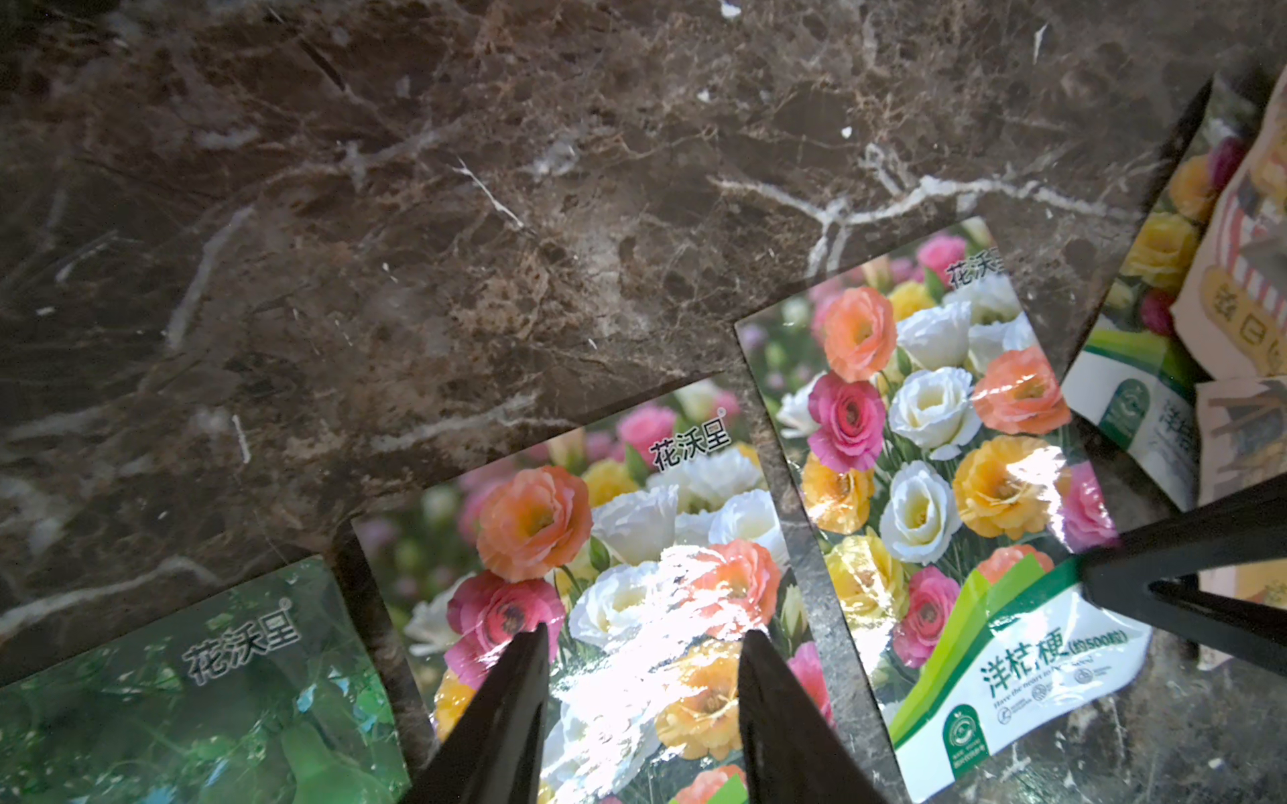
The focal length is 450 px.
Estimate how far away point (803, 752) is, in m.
0.063
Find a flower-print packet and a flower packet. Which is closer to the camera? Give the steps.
Flower-print packet: pixel (614, 534), depth ≈ 13.9 cm
Flower packet: pixel (905, 375), depth ≈ 16.1 cm
Depths: 13.9 < 16.1
Closer to the camera: flower-print packet
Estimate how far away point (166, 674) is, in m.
0.114
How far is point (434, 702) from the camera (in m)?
0.127
